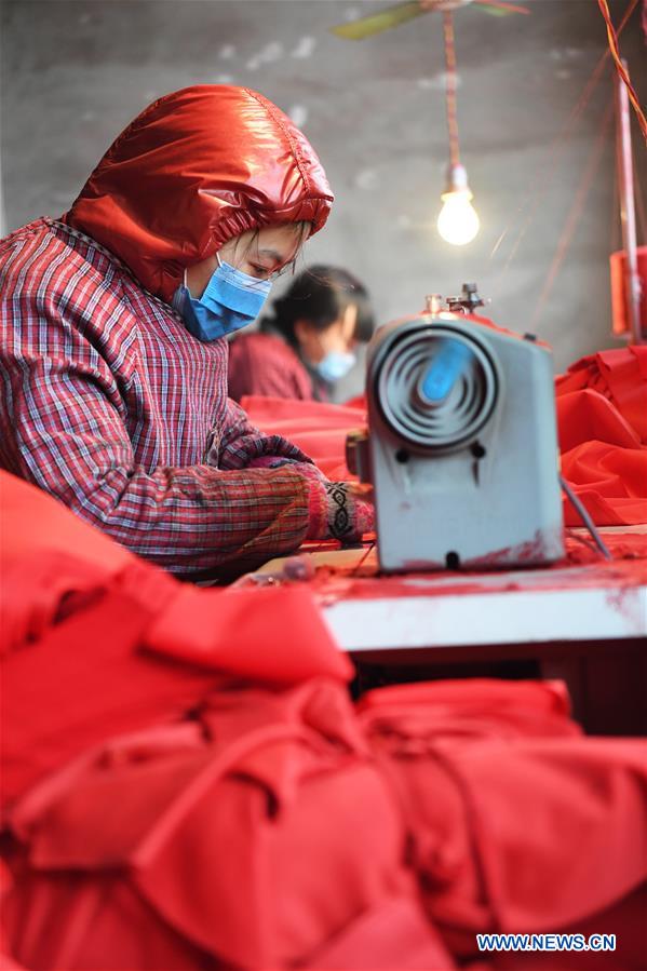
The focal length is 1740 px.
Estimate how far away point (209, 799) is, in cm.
130.6
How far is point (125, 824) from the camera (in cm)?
129.8
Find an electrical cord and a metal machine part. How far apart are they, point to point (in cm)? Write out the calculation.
Electrical cord: pixel (585, 518), depth ≈ 172.0 cm
Metal machine part: pixel (459, 444), depth ≈ 165.4 cm
Gap across the image ≈ 14.9 cm
Depth gap = 172.0 - 165.4 = 6.6 cm
Total distance = √(gap across the image² + depth gap²) = √(14.9² + 6.6²) = 16.3 cm
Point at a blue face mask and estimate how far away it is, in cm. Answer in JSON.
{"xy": [221, 302], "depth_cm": 218.1}
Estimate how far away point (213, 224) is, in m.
2.098
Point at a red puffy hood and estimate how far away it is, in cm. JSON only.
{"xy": [199, 181], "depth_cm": 209.8}
